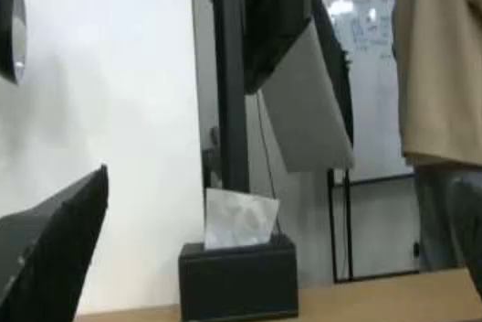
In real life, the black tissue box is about 195 mm long.
